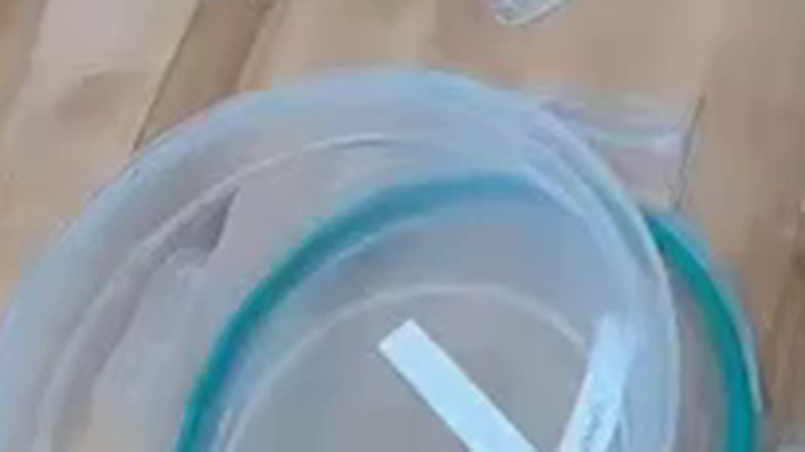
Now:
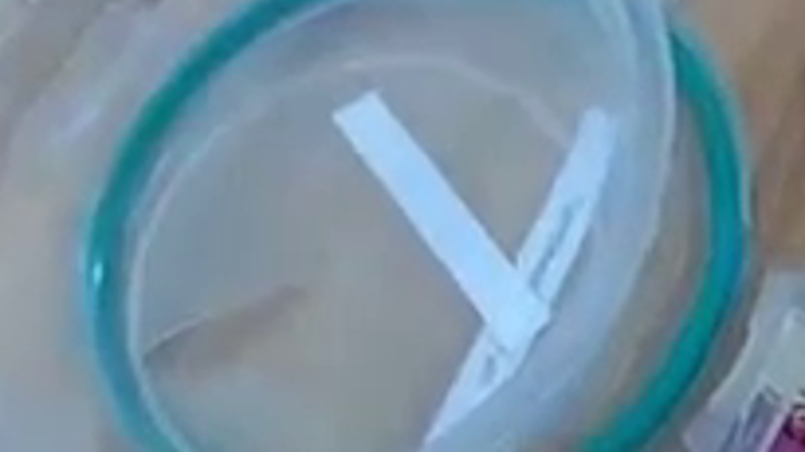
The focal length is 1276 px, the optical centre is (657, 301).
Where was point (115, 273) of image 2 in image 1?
out of view
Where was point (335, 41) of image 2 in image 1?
[372, 275]
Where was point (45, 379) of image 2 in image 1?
out of view
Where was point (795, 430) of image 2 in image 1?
out of view
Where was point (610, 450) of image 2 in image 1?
out of view
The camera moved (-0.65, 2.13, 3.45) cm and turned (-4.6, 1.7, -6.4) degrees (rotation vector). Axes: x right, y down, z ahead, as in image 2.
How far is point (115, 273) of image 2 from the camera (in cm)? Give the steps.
Match in image 1: out of view, so can't triangulate
Depth by eye ≈ 31.8 cm
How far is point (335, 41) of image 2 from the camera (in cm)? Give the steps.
Match in image 1: (372, 275)
Lens distortion: small
Corrected for the turn = (372, 275) rotated by (4.6, -1.7, 6.4) degrees = (341, 138)
Disparity in y = 138 − 41 = 97 px
Pixels from centre = 138 − 301 = -163 px
Depth = (focal length × move down − pixels from centre × move ahead) ÷ disparity = (1276 × 2.13 − (-163) × 3.45) ÷ 97 = (2717.88 − (-562.35)) ÷ 97 = 3280.23 ÷ 97 = 33.8 cm
